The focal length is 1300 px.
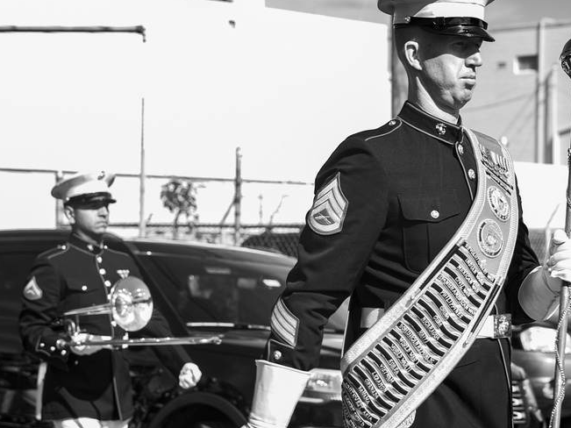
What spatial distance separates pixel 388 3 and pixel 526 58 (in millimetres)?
44977

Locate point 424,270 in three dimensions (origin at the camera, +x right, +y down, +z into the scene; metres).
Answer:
(0.36, 0.14, 3.31)

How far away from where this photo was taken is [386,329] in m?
3.31

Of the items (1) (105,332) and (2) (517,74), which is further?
(2) (517,74)

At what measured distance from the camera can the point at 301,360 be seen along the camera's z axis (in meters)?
3.14

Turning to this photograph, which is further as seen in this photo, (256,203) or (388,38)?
(388,38)

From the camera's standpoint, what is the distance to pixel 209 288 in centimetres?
724

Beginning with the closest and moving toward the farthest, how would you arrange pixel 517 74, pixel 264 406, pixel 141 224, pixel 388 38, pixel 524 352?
pixel 264 406 → pixel 524 352 → pixel 141 224 → pixel 388 38 → pixel 517 74

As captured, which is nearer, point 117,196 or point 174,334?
point 174,334

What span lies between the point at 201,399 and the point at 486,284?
10.8 ft

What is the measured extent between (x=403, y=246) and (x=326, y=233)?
0.23 m

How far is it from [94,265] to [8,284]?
5.58 ft

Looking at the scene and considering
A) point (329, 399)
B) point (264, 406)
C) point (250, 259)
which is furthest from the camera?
point (250, 259)

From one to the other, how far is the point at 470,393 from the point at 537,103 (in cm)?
4442

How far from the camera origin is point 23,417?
23.4 ft

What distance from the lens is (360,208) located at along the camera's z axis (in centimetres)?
323

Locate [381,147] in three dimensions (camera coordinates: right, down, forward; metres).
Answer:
(0.25, -0.17, 3.34)

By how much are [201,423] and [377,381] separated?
3.28 metres

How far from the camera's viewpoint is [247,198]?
1111 inches

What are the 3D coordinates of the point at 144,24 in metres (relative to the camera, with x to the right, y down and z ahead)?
(-3.16, -4.26, 29.36)

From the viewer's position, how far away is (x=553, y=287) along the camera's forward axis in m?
3.29

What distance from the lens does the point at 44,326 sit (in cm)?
600

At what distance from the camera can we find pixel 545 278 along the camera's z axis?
332 cm
